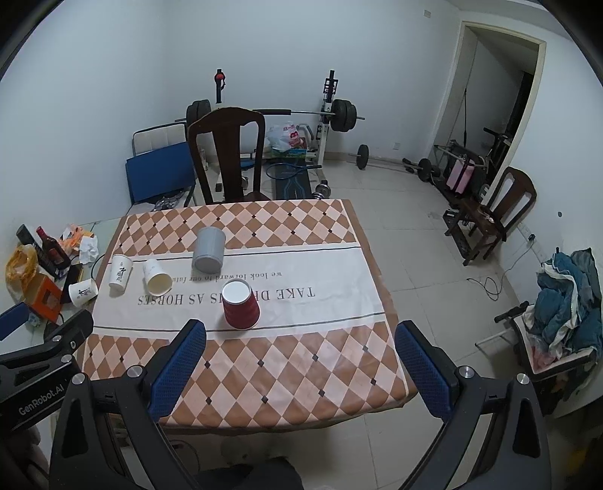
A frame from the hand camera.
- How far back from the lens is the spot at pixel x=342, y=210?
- 81.1 centimetres
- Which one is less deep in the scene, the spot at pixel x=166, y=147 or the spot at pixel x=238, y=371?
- the spot at pixel x=238, y=371
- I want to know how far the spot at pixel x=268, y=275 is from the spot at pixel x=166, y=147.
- 115.7 centimetres
